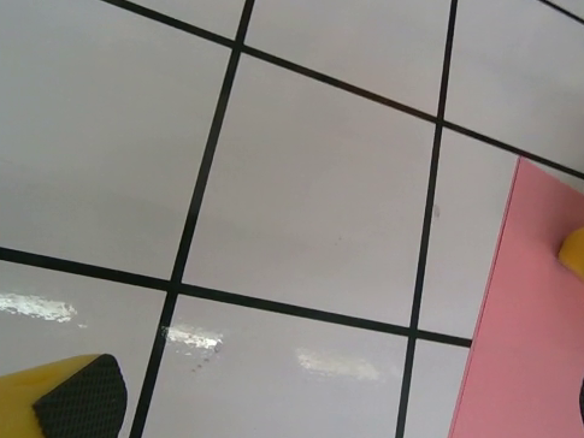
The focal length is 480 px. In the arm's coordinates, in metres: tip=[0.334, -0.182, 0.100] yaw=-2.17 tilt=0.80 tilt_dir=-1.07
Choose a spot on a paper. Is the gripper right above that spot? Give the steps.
Paper: pixel (518, 436)
Going straight down, the gripper lands at: (244, 348)
Error right in the picture ≈ 0.127 m
Error up in the picture ≈ -0.042 m
Picture right, in the arm's axes = (cos(yaw), sin(yaw)) = (cos(-2.17), sin(-2.17)) = (-0.564, -0.826)
Picture up, in the arm's axes = (-sin(yaw), cos(yaw)) = (0.826, -0.564)
Move = error right × picture right + error up × picture up = 0.127 × (-0.564, -0.826) + (-0.042) × (0.826, -0.564) = (-0.106, -0.081) m
Target = tip + move = (0.334, -0.182) + (-0.106, -0.081) = (0.228, -0.263) m
Distance to move = √((-0.106)² + (-0.081)²) = 0.133 m
Lined up (within 0.02 m)? 0.133 ≥ 0.02, so no
